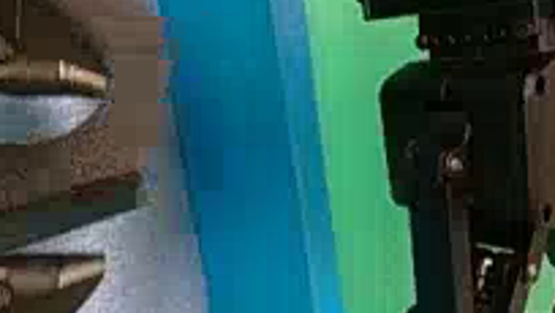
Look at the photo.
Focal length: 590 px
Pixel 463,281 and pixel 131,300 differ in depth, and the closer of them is pixel 463,281.
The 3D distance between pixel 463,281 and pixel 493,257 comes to 1.6cm.
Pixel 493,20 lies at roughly 16.4cm from the camera.
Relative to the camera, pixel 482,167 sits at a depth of 15.7cm.
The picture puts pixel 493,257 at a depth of 16.9cm.
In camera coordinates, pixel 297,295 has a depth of 29.1cm.
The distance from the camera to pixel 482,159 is 15.6cm.
